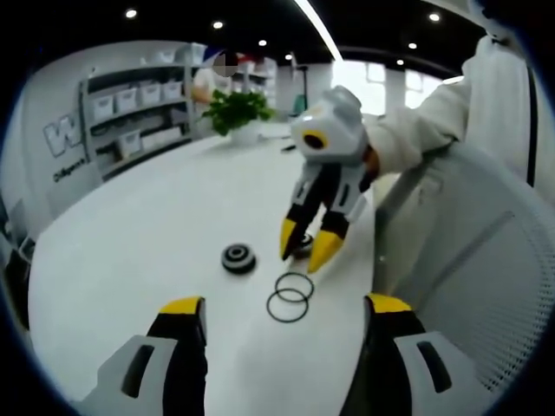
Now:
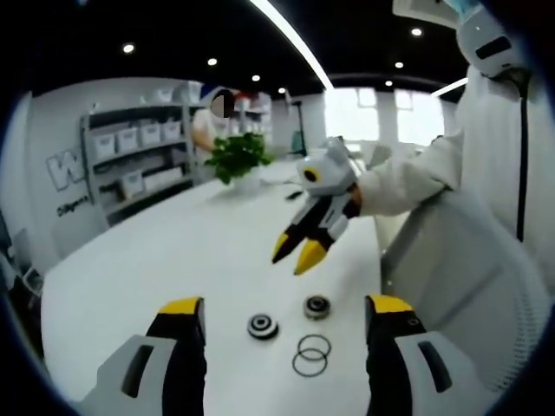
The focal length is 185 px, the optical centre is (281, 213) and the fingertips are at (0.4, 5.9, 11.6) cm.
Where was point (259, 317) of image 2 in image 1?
[235, 247]
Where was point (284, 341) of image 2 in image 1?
[261, 278]
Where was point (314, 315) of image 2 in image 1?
[298, 251]
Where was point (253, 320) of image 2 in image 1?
[228, 249]
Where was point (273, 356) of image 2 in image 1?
[247, 295]
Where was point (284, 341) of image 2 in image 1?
[260, 278]
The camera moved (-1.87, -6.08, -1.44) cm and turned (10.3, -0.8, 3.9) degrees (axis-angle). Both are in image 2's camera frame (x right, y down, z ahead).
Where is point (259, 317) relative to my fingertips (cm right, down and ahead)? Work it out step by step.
In image 1: (235, 247)
Lens distortion: too large to triangulate
Estimated depth ≈ 23.6 cm
Right of the camera ≈ -3.2 cm
Down from the camera ≈ 15.1 cm
Offset = (right, down, depth) − fingertips = (-3.2, 15.1, 23.6) − (0.4, 5.9, 11.6) = (-3.6, 9.2, 12.0) cm
Is that point where the fingertips would close? no
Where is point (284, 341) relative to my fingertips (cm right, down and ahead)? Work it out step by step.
In image 1: (261, 278)
Lens distortion: too large to triangulate
Estimated depth ≈ 21.3 cm
Right of the camera ≈ 0.4 cm
Down from the camera ≈ 17.9 cm
Offset = (right, down, depth) − fingertips = (0.4, 17.9, 21.3) − (0.4, 5.9, 11.6) = (0.0, 12.0, 9.7) cm
Is that point where the fingertips would close? no
